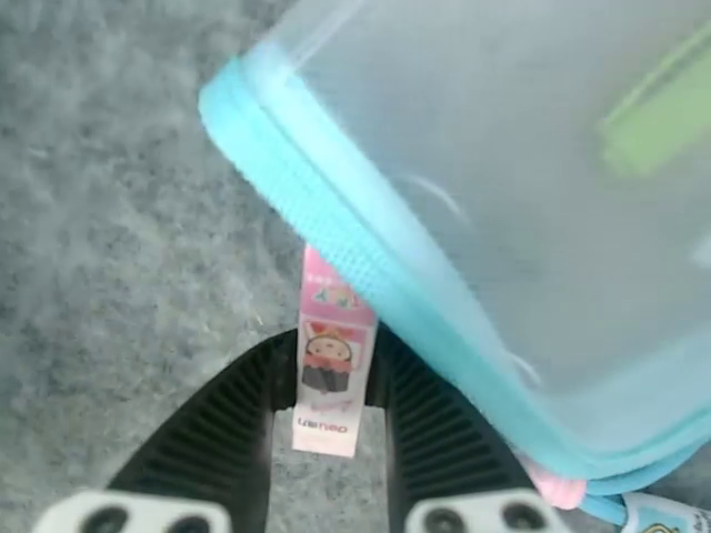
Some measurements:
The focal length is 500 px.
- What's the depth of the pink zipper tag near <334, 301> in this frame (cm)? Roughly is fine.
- The depth is 11 centimeters.
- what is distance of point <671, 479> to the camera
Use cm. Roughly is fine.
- About 14 centimeters.
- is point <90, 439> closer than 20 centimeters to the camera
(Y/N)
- Y
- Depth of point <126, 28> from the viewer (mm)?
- Around 104 millimeters.
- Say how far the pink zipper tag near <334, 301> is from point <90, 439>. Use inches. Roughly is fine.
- About 4 inches.
